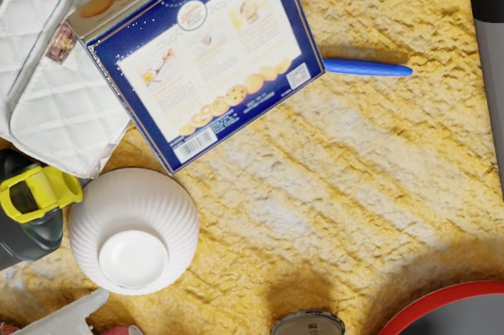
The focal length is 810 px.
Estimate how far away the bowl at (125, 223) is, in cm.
70.1
